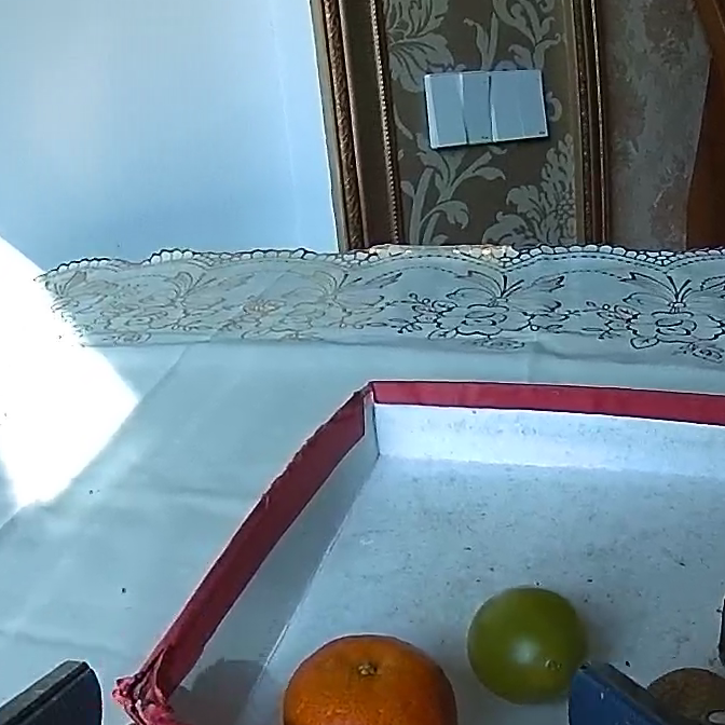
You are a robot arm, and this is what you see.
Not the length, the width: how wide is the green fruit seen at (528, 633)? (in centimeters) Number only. 3.2
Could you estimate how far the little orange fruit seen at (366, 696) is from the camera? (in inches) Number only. 7.2
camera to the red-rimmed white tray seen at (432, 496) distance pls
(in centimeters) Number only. 31.7
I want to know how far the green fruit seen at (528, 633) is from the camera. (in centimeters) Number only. 20.5
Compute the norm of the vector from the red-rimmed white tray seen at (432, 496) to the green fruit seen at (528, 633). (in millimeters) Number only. 117
